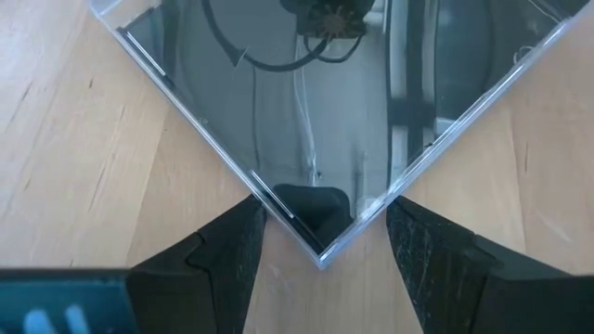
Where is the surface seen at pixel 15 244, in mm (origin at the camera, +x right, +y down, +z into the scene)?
(-92, 25, 97)

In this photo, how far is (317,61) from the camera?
0.359 feet

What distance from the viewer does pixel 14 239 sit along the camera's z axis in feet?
0.320

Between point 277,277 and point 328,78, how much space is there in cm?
7.0

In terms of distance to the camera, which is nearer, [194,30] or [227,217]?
[227,217]

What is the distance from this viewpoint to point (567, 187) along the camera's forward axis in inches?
4.09

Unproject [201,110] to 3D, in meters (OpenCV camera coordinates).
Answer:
(-0.034, -0.020, 0.107)

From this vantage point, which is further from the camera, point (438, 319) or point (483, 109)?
point (483, 109)

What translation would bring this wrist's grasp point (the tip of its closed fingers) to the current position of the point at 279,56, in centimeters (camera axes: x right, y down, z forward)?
(-1.7, -6.0, 0.1)

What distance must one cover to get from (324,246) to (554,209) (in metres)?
0.081

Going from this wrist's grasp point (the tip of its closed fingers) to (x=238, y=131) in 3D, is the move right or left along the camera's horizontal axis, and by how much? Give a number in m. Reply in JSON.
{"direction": "left", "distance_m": 0.031}

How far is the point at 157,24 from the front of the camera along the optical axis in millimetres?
114

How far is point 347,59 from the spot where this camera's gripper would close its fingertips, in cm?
5.8

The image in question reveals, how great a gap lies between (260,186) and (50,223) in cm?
7.1

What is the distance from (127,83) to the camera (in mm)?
113

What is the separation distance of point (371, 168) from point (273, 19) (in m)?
0.067

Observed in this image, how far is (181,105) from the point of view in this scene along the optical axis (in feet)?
0.354

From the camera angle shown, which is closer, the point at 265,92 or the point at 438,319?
the point at 438,319

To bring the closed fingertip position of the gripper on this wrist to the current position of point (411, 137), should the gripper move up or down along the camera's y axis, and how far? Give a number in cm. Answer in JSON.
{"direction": "up", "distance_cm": 2.9}

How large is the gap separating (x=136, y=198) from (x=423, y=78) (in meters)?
0.108

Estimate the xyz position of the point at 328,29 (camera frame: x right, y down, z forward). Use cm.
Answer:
(1.1, -5.2, 11.2)

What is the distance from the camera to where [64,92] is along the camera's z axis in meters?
0.113

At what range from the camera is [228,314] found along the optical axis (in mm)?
73

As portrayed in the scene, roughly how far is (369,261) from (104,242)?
86 millimetres

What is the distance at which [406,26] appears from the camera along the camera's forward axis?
0.111 m
